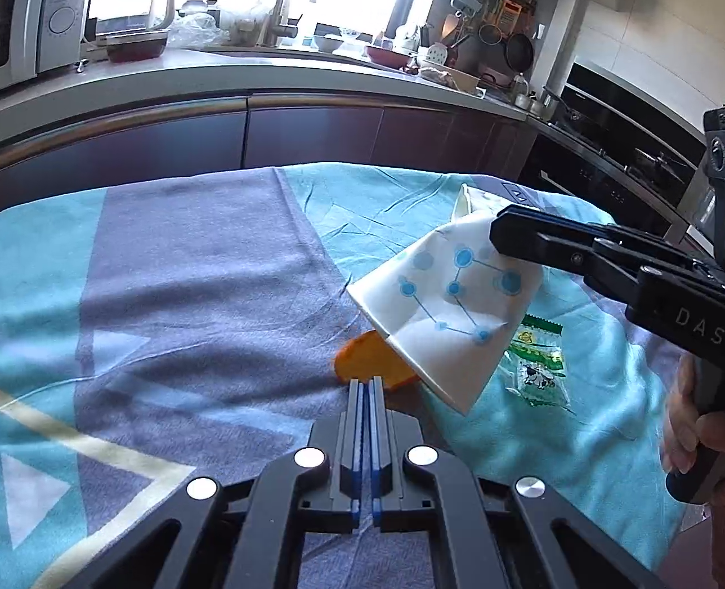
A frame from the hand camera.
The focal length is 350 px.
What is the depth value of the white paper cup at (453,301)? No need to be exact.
15 centimetres
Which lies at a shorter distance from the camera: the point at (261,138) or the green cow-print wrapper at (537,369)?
the green cow-print wrapper at (537,369)
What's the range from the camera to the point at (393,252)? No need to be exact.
27 centimetres
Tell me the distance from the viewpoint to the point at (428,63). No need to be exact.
96 centimetres
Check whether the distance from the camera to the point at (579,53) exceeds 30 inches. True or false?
true
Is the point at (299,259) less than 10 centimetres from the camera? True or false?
false
